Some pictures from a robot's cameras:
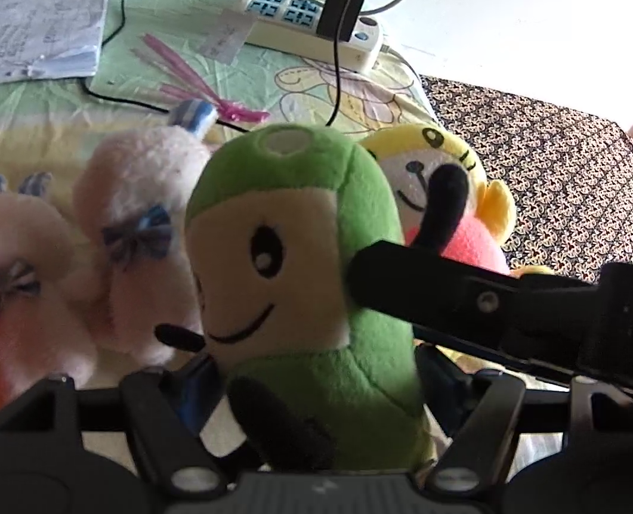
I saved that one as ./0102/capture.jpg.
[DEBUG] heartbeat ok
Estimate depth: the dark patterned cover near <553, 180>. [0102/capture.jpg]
Roughly 68.8 cm.

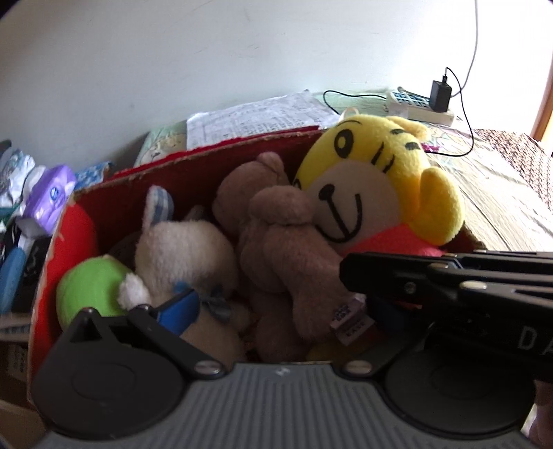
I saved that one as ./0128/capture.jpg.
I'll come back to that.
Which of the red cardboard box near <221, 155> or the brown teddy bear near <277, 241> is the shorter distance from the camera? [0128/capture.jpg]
The brown teddy bear.

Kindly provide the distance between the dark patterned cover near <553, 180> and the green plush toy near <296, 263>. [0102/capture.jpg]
Roughly 72.3 cm.

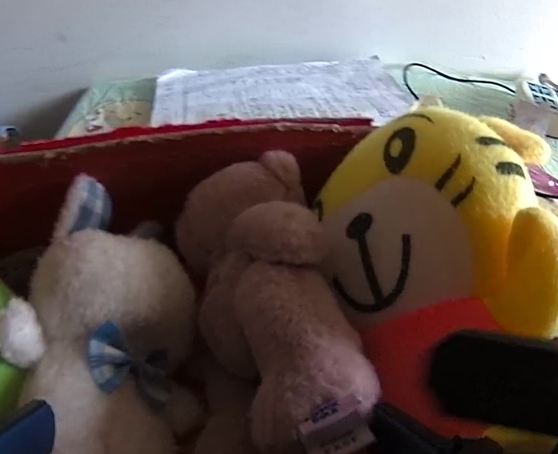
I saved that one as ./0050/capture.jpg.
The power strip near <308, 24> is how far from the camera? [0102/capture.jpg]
Roughly 43.8 cm.

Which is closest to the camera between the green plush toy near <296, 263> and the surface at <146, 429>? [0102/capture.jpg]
The surface at <146, 429>.

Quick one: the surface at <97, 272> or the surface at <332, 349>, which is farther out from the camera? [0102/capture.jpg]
The surface at <97, 272>.

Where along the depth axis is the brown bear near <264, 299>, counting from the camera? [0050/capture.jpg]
Roughly 16.7 cm.

